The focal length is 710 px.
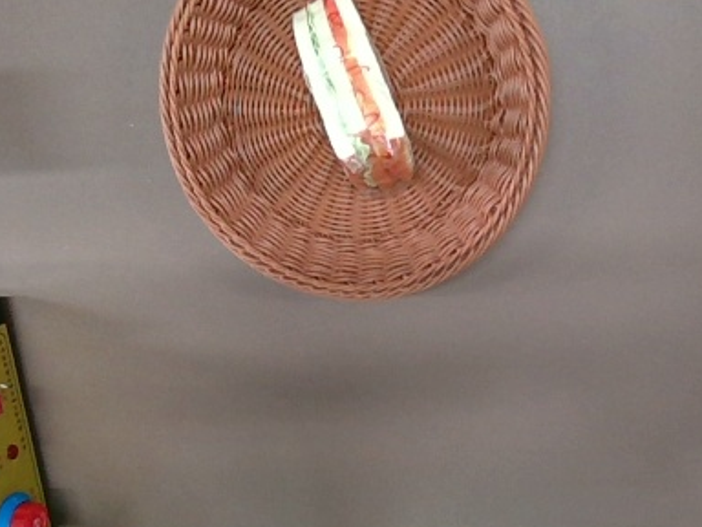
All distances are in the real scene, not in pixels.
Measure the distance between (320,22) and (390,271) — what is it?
194 mm

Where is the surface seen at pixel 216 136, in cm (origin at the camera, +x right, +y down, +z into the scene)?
(-10.8, -10.2, 59.9)

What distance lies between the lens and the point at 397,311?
2.060 feet

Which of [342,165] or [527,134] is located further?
[342,165]

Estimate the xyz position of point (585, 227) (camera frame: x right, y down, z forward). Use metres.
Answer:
(0.198, -0.030, 0.587)

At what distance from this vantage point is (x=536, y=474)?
25.37 inches

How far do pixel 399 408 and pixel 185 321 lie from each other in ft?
0.696

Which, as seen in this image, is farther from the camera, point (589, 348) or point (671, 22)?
point (589, 348)

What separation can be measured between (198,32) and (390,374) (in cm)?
32.3

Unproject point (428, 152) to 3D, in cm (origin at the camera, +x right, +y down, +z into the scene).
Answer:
(6.4, -8.9, 58.3)

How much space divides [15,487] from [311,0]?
503mm

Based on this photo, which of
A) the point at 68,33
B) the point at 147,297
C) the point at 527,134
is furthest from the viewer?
the point at 147,297

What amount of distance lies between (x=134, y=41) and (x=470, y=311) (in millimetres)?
357

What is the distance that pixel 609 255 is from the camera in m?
0.589

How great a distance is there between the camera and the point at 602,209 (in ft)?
1.909

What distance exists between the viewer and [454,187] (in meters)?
0.583

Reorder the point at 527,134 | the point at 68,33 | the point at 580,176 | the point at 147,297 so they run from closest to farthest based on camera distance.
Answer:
the point at 527,134 < the point at 580,176 < the point at 68,33 < the point at 147,297

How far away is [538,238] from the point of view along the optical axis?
0.595 m

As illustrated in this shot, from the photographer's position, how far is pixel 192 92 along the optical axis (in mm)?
579

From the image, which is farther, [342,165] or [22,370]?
[22,370]

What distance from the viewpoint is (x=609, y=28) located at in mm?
550

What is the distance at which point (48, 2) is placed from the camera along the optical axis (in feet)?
2.008

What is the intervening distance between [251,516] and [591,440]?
0.342 metres
